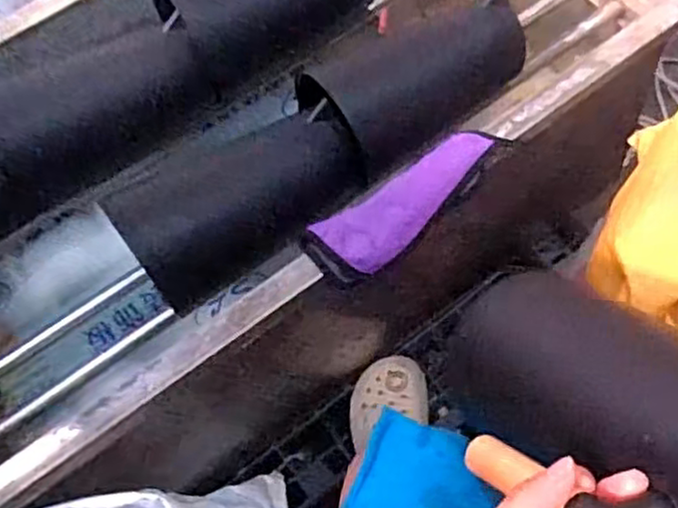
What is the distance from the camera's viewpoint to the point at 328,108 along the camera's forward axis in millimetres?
749

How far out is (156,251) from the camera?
70.0 cm

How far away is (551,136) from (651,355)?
62.0cm

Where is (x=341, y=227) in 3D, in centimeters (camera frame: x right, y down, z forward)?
(0.5, -2.4, 68.1)

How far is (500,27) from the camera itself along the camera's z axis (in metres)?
0.766

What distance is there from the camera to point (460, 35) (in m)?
0.768

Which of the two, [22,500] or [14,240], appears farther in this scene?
[14,240]

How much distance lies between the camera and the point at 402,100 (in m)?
0.740

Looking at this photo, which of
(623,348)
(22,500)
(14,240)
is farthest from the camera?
(14,240)

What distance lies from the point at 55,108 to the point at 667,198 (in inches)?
28.42

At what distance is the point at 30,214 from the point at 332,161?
0.456 m

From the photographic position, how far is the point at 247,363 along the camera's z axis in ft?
2.925

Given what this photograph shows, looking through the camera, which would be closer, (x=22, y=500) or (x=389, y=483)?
(x=389, y=483)

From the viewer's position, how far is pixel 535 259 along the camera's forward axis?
1038 mm

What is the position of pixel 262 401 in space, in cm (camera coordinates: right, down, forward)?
(-9.6, 19.4, 93.3)

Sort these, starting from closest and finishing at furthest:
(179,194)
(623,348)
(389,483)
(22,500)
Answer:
(623,348)
(389,483)
(22,500)
(179,194)

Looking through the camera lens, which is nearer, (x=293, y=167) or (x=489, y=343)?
(x=489, y=343)

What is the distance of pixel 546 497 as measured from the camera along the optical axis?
307 mm

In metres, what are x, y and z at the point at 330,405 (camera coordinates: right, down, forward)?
(-0.009, 0.224, 1.029)

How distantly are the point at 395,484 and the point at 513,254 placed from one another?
616 mm

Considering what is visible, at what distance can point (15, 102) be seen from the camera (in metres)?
0.907

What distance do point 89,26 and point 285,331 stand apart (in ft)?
1.381

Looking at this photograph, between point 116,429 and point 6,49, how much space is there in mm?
469
